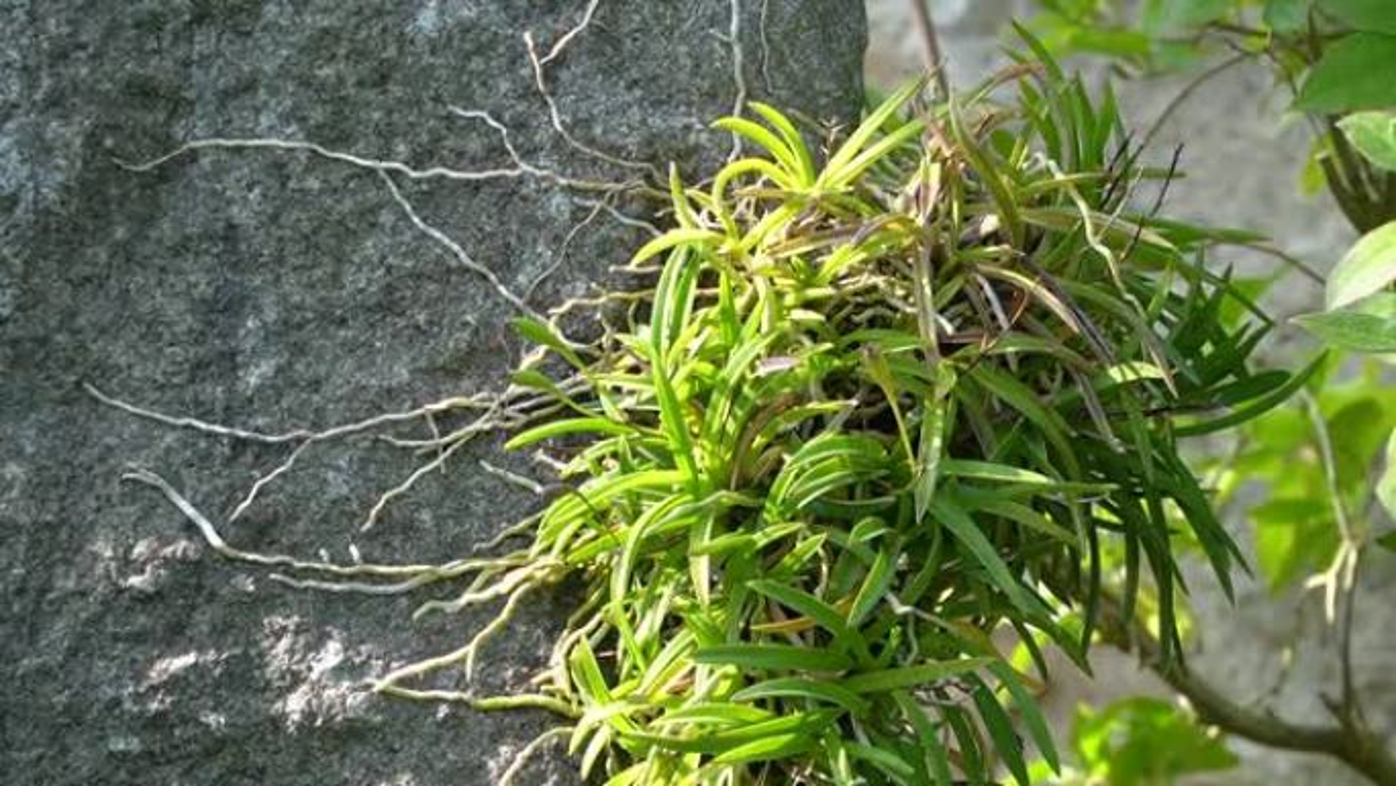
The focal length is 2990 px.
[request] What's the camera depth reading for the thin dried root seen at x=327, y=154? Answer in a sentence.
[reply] From where the picture was taken, the thin dried root seen at x=327, y=154 is about 989 millimeters away.
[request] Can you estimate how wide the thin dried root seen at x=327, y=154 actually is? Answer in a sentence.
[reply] To fit around the thin dried root seen at x=327, y=154, the fingers should spread 3 millimeters.
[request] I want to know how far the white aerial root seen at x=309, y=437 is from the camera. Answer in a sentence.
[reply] From where the picture was taken, the white aerial root seen at x=309, y=437 is about 968 millimeters away.
